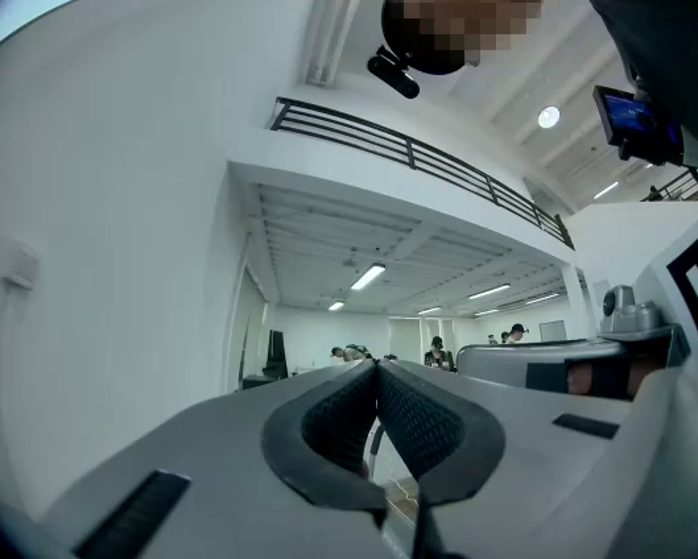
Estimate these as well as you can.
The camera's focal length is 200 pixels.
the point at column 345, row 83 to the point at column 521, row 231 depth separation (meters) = 0.32
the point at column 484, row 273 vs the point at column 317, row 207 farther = point at column 484, row 273
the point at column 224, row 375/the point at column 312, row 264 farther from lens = point at column 312, row 264
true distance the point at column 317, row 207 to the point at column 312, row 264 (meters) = 1.63
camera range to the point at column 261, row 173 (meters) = 1.34
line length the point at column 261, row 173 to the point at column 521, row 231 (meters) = 3.11
